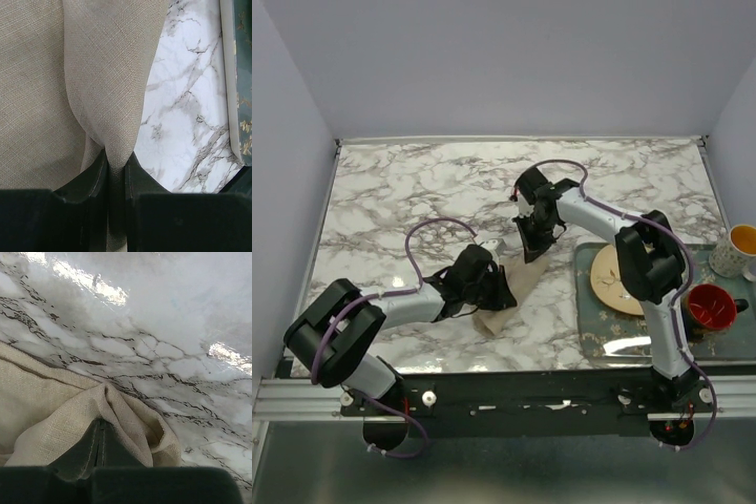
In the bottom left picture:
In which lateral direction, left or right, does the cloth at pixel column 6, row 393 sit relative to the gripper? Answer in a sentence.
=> Relative to my fingers, the cloth at pixel column 6, row 393 is on my left.
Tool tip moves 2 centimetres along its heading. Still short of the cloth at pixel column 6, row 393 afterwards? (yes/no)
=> yes
